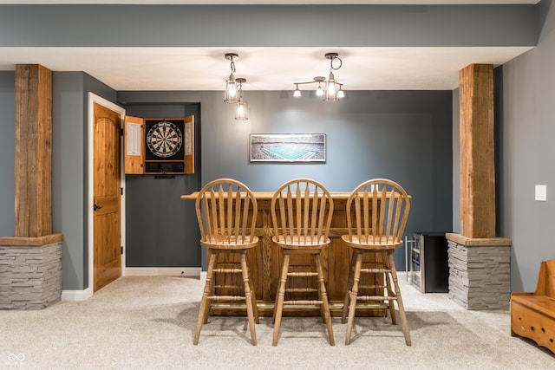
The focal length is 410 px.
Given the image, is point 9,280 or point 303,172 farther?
point 303,172

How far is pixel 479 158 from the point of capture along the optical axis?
11.6 feet

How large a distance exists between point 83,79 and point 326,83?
89.0 inches

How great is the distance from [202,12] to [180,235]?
270cm

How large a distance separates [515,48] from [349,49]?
4.24ft

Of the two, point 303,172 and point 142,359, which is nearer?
point 142,359

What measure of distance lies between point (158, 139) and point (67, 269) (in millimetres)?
1816

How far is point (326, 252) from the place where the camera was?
3.12 meters

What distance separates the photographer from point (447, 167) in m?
4.75

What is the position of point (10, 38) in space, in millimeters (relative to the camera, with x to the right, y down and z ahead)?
(-2064, -1134, 3141)

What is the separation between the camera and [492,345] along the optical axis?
265 centimetres

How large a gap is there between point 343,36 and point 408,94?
1.85m

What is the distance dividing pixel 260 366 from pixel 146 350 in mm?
775

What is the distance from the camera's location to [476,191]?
11.6 ft

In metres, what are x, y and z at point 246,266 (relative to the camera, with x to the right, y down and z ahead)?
(-0.21, 0.55, 2.74)

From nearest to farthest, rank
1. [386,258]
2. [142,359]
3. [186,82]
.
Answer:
[142,359]
[386,258]
[186,82]

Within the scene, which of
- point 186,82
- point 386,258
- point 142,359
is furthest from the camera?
point 186,82

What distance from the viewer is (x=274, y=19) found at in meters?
3.17

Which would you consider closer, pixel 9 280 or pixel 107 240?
pixel 9 280

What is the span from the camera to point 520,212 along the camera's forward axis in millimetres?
3336

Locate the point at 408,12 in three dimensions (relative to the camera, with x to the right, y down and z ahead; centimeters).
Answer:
(102, -135, 318)

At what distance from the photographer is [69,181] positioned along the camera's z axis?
12.4 ft

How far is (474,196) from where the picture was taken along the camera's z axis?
11.6 ft
